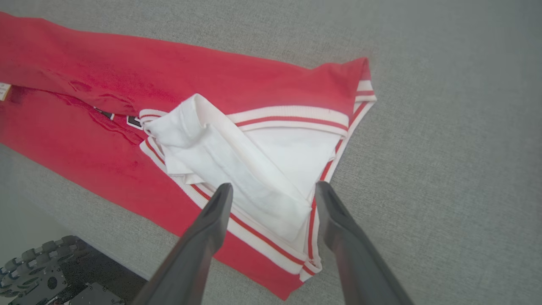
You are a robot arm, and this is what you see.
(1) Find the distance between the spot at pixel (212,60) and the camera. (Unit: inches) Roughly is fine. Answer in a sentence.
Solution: The spot at pixel (212,60) sits about 7 inches away.
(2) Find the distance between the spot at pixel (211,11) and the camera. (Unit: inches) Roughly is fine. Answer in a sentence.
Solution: The spot at pixel (211,11) sits about 8 inches away.
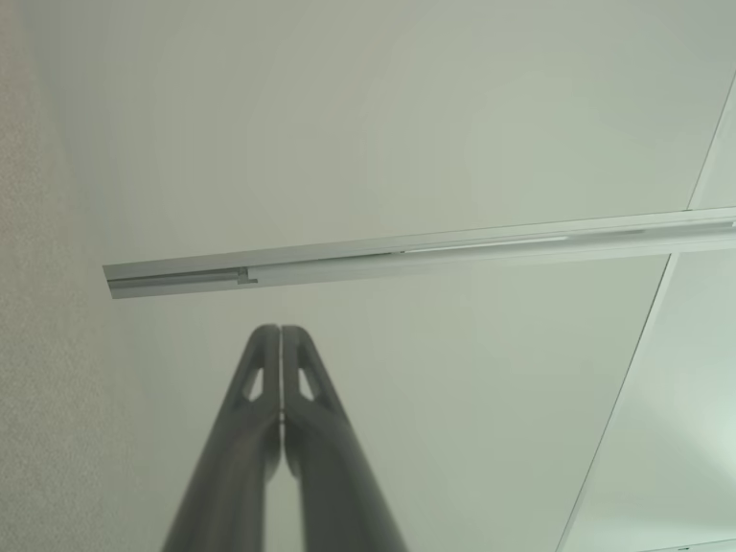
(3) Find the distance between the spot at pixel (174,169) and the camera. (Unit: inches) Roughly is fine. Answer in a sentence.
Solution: The spot at pixel (174,169) sits about 21 inches away.
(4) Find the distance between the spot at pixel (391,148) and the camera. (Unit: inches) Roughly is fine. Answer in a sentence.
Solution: The spot at pixel (391,148) sits about 23 inches away.
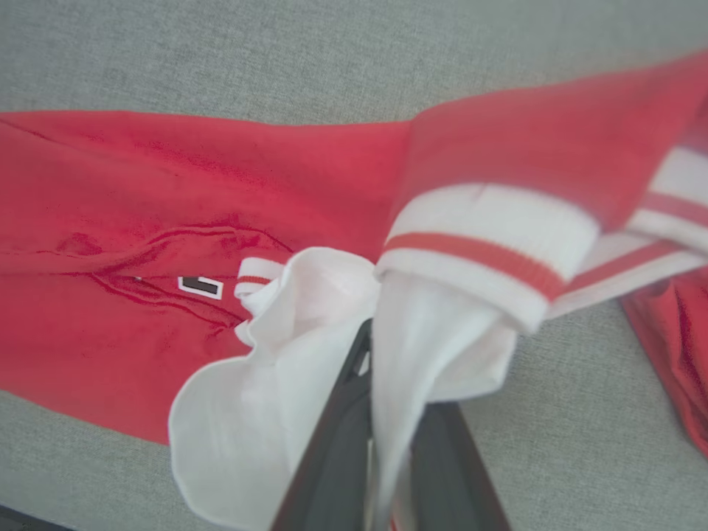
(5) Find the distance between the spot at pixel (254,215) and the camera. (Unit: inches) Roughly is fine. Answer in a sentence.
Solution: The spot at pixel (254,215) sits about 6 inches away.
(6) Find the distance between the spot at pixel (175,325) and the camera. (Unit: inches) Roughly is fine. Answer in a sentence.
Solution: The spot at pixel (175,325) sits about 6 inches away.
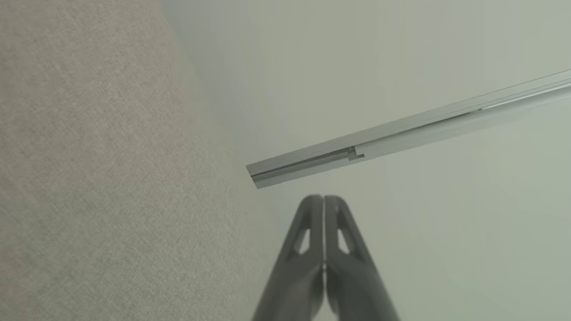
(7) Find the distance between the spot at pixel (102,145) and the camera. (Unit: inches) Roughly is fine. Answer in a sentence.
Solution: The spot at pixel (102,145) sits about 9 inches away.
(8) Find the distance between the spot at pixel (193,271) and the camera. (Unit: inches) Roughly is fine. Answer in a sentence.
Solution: The spot at pixel (193,271) sits about 11 inches away.
